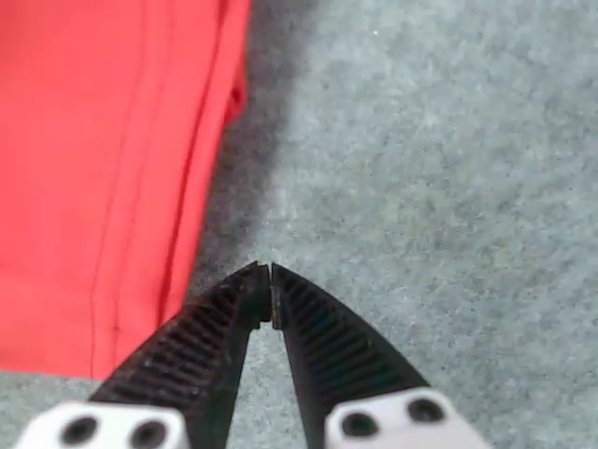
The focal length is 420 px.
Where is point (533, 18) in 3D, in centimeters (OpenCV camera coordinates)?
(6.8, -5.7, 12.0)

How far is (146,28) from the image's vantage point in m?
0.115

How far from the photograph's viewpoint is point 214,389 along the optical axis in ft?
0.279

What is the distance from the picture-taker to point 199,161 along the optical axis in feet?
0.404

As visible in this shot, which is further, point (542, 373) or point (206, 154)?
point (542, 373)

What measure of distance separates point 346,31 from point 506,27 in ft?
0.150

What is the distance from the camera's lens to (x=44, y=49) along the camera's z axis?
119mm

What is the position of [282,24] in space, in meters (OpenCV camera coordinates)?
(-0.003, -0.055, 0.119)

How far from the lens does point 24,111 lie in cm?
12.4

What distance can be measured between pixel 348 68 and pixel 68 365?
0.137m

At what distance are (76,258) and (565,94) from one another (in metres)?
0.160

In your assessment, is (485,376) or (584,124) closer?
(584,124)

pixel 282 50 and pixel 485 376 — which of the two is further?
pixel 485 376

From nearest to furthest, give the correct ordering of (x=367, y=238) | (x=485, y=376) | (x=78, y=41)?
(x=78, y=41) < (x=367, y=238) < (x=485, y=376)

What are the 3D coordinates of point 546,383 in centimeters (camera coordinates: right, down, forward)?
(9.9, 6.5, 16.7)

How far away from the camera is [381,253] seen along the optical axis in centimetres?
14.5

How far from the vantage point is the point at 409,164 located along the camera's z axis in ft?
0.440

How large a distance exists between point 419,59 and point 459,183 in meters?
0.041

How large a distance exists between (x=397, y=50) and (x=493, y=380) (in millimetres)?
128

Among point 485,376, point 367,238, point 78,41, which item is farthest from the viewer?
point 485,376

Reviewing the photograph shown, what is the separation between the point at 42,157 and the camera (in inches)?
5.06

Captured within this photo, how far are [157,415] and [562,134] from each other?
0.136m

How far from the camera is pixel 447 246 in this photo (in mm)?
145
